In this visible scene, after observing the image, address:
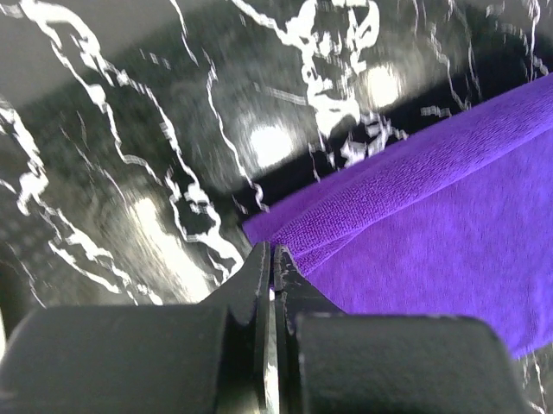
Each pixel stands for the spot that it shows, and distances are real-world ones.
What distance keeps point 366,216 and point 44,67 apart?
0.544 ft

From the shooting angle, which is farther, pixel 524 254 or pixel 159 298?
pixel 524 254

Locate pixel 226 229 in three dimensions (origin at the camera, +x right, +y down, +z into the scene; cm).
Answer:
(-3.0, 1.2, 20.1)

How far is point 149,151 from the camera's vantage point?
6.97 inches

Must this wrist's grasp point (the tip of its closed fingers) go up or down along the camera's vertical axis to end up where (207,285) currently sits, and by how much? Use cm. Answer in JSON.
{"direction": "down", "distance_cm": 2.7}

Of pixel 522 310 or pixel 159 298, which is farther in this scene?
pixel 522 310

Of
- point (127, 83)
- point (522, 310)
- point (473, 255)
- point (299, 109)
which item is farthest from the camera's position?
point (522, 310)

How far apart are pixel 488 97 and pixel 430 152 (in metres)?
0.095

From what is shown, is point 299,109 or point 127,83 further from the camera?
point 299,109

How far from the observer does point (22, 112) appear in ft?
0.518

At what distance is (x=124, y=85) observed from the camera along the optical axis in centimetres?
16.6

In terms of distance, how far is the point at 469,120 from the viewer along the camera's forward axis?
174 millimetres

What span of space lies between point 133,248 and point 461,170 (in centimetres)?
17.8

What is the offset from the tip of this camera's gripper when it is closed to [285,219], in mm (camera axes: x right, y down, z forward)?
(6, -15, 22)

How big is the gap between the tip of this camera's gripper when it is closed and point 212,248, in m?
0.065

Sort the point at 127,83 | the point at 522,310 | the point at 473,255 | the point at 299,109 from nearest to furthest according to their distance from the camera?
the point at 127,83 < the point at 299,109 < the point at 473,255 < the point at 522,310

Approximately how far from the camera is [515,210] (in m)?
0.245

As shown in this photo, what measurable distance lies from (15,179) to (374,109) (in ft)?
0.648

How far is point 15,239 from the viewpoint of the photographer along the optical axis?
0.173 meters

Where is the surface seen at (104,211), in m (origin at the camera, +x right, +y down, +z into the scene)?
(-0.093, 0.001, 0.180)

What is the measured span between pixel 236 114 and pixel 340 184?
6.8 cm

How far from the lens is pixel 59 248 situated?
18.0cm

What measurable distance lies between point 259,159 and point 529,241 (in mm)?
221

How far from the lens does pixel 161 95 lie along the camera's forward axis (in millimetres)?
171

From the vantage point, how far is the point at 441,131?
176mm

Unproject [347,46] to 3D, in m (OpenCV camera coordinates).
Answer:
(0.039, -0.092, 0.187)

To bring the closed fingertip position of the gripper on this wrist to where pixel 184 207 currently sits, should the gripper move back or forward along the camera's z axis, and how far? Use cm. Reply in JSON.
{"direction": "forward", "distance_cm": 4.1}
